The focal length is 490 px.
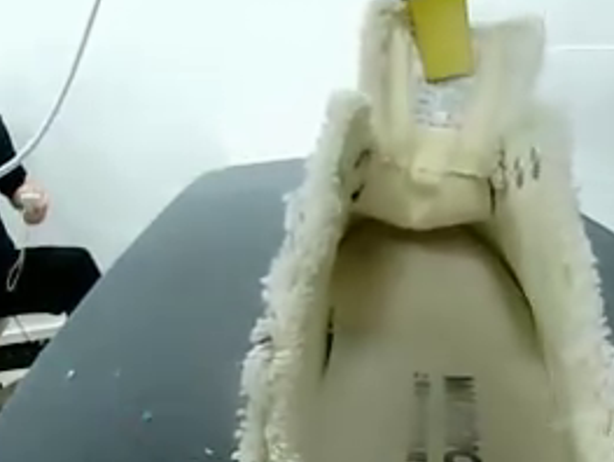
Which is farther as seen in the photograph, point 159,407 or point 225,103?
point 225,103

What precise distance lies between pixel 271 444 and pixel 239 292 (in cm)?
19.2

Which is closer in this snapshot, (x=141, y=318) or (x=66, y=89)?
(x=141, y=318)

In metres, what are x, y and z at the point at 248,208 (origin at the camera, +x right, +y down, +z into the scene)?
(-0.053, -0.021, 0.446)

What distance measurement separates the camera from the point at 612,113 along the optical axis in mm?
300

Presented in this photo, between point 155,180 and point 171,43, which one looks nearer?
point 171,43

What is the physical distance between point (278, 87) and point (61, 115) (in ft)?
2.406

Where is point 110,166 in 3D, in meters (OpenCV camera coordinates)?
(-0.644, -0.226, 1.507)

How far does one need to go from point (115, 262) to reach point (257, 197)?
0.169 meters

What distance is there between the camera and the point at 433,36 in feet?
0.594

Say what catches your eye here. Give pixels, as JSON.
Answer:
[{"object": "insole", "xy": [451, 442]}, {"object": "raised tongue", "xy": [440, 99]}]

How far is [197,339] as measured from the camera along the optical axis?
0.740 ft

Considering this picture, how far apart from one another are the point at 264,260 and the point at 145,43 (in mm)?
1297

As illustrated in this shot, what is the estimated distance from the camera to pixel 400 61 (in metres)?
0.181

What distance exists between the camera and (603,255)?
0.886ft

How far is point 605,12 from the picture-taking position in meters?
1.271

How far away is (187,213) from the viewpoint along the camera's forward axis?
462mm

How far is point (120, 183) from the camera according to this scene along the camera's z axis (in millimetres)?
1526
